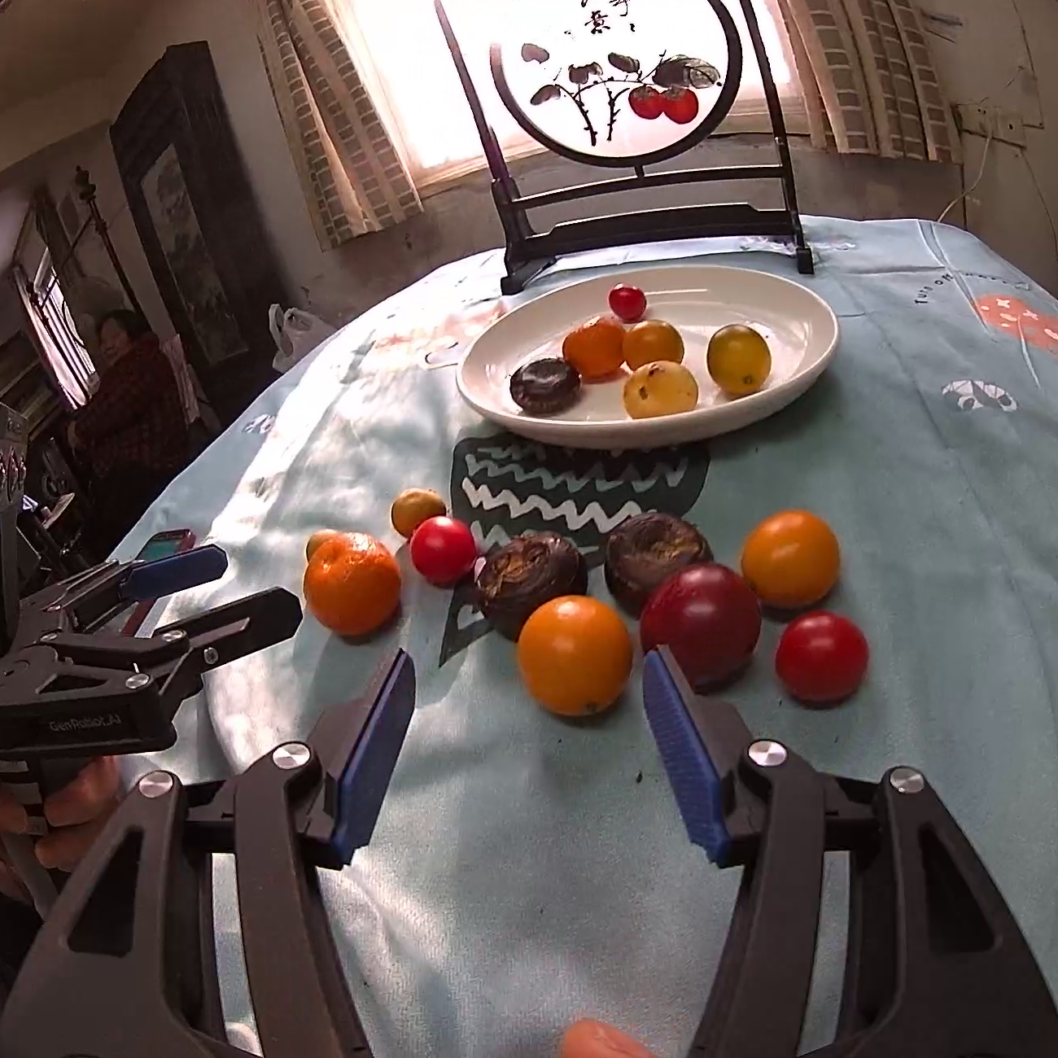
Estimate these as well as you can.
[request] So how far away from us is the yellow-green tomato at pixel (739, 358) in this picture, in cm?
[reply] 24.4
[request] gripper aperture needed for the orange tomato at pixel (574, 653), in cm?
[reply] 3.7
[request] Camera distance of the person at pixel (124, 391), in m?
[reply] 1.343
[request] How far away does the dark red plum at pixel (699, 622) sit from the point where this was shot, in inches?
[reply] 5.6
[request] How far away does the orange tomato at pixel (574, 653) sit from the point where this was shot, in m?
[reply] 0.148
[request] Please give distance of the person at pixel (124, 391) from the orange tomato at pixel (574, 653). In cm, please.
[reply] 201.2
